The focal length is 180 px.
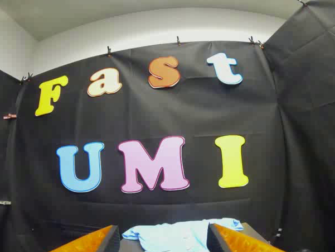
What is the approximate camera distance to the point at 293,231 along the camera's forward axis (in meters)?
0.630

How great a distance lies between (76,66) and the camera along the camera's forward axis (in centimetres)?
118.3

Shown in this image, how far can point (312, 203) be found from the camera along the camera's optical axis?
59.3 centimetres

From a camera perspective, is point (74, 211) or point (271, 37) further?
point (271, 37)

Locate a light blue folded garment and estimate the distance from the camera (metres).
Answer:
(173,249), 0.330 metres

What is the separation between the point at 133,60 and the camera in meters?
1.136

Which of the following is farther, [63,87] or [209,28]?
[209,28]

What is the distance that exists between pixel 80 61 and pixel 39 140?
28.15 inches

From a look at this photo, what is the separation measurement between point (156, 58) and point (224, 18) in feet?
3.137

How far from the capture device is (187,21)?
4.551ft

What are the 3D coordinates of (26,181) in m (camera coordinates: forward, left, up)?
(0.886, 0.935, -0.380)

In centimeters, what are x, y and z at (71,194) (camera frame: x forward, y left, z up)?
(85.7, 54.8, -42.5)

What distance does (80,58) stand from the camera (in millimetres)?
1348

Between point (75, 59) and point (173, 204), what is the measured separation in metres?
1.497

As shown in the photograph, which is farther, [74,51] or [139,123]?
[74,51]

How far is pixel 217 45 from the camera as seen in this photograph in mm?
1128

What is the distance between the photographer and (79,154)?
946mm

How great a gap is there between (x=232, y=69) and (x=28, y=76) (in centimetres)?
163.0
